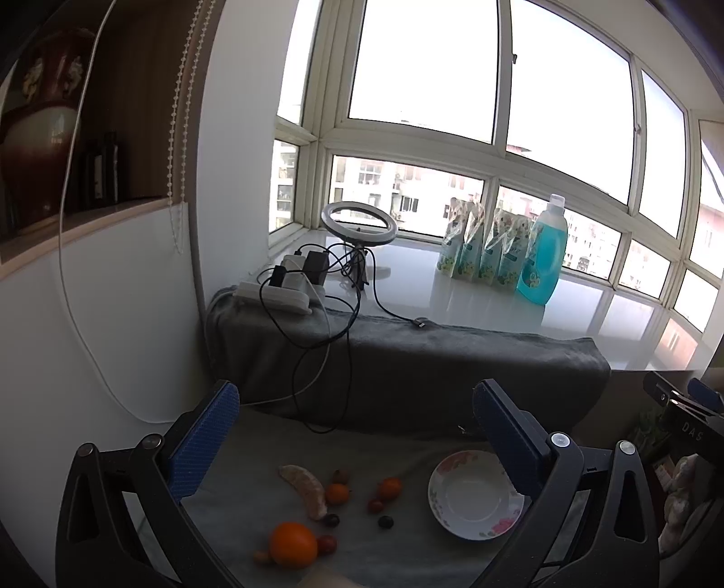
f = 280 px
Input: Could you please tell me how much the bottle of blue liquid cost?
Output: Sorry, I can't tell from the photo.
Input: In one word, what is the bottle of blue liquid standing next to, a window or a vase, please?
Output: Window
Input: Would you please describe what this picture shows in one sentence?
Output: Two dark robot gripper arms with blue pads reach over a grey cloth holding some fruit and a floral plate, with a white windowsill, cables, a ring-shaped lamp and a bottle of blue liquid behind.
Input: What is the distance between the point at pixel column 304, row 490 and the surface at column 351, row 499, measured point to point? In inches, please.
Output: 3.0 inches
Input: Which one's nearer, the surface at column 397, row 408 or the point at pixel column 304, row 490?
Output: the point at pixel column 304, row 490
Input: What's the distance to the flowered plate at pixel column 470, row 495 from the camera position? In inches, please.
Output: 14.2 inches
